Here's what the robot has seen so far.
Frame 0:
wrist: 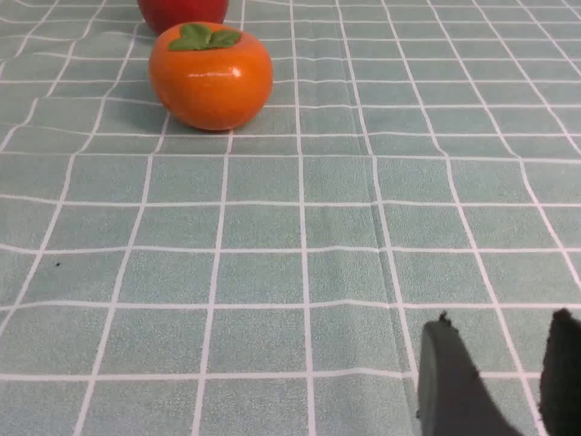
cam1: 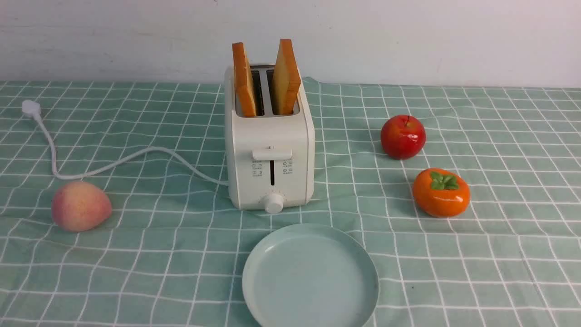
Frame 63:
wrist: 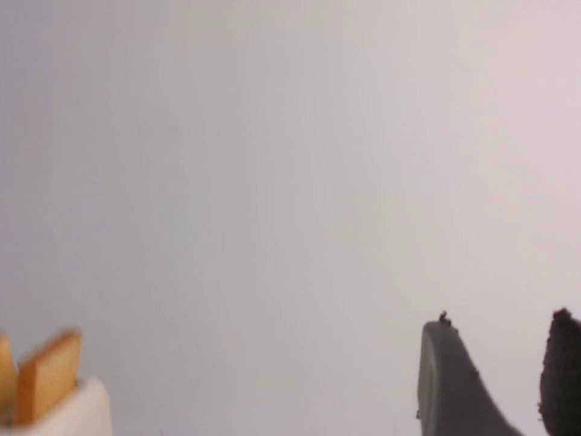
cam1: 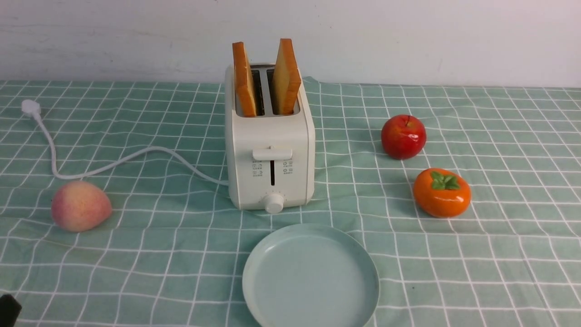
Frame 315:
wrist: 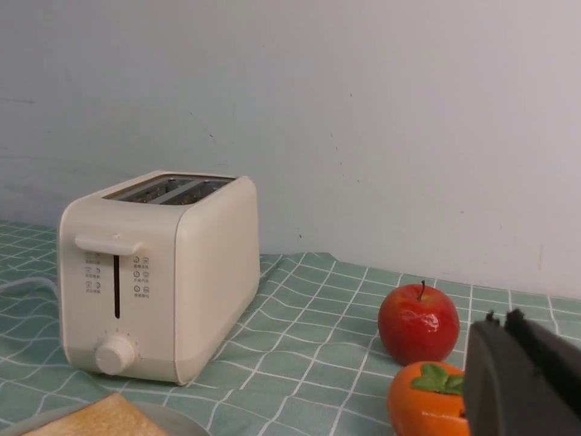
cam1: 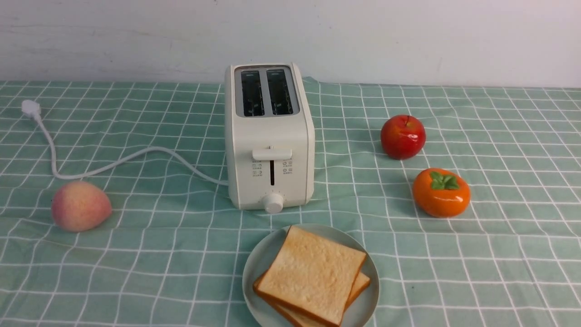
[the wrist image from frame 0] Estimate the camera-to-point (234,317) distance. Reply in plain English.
Looks like 9.8 inches.
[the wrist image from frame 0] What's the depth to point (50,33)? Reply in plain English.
About 20.1 inches.
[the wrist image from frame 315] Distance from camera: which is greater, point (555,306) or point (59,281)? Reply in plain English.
It's point (555,306).
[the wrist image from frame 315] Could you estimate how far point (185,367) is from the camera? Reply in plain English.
It's roughly 19.0 inches from the lens.
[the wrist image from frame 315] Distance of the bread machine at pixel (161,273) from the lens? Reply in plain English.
About 18.1 inches.
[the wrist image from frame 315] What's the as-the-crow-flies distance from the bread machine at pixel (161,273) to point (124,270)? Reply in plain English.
Roughly 1.3 inches in a straight line.
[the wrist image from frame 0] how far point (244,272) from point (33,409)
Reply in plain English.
I get 4.2 inches.
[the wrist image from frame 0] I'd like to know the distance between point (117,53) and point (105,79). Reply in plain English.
Roughly 1.9 inches.
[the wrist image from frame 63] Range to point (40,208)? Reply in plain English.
Roughly 26.1 inches from the viewpoint.
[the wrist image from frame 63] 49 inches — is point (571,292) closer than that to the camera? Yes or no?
Yes
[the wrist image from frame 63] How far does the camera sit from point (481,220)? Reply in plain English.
About 27.0 inches.
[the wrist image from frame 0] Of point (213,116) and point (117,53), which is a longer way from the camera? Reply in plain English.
Point (117,53) is farther.
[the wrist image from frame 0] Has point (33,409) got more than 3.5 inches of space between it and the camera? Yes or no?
Yes
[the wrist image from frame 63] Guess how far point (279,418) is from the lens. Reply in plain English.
Approximately 28.5 inches.
